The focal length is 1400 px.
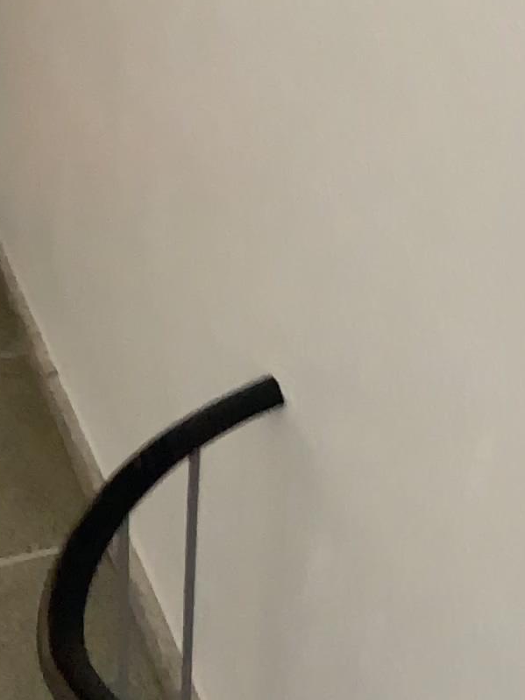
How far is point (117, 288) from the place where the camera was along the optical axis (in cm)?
248

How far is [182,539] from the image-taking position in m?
2.11

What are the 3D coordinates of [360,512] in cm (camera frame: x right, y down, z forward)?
(11, 18, 162)

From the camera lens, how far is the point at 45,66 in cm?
278

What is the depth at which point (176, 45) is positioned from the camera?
6.39 feet

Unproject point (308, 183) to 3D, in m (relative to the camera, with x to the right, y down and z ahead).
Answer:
(0.05, -0.19, 1.60)

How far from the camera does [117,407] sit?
8.62 ft

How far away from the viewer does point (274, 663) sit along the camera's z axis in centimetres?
202

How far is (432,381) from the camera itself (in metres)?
1.39

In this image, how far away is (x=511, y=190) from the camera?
119 cm

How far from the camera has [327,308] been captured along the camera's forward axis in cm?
161

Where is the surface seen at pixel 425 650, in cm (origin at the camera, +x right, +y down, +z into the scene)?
(17, 31, 153)
